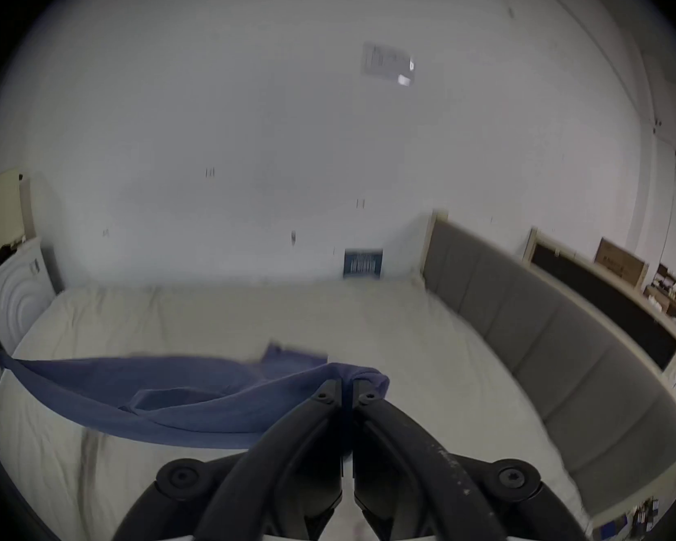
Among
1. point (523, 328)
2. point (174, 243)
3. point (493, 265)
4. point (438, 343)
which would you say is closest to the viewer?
point (523, 328)

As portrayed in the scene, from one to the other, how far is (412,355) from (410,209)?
0.644 meters

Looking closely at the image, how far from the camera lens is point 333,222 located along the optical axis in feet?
3.077

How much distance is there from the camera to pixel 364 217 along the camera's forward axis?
0.950 metres

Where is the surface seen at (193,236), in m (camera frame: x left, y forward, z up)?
(0.603, 0.843, 0.145)

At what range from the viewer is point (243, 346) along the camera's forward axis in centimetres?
59.6

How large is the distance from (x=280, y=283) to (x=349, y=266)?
311 mm

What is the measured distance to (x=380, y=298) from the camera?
0.871 metres

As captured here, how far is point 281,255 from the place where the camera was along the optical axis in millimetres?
954

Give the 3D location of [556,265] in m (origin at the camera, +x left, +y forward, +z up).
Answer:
(-1.276, 0.947, 0.048)

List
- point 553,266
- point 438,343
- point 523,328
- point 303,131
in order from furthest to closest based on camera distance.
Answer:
point 553,266 → point 303,131 → point 438,343 → point 523,328

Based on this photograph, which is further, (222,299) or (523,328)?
(222,299)

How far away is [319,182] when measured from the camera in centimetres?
85.9

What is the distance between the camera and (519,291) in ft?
1.490

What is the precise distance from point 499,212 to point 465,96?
646 mm

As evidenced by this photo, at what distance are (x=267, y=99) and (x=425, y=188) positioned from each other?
2.461 feet

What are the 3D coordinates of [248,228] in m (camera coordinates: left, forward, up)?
(0.361, 0.881, 0.168)

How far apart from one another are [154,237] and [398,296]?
1.075m

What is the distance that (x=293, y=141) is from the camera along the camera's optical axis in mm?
775

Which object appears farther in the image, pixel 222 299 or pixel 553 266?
pixel 553 266

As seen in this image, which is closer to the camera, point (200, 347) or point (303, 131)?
point (200, 347)

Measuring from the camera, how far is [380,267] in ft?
3.489

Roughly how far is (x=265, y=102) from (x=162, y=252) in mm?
745
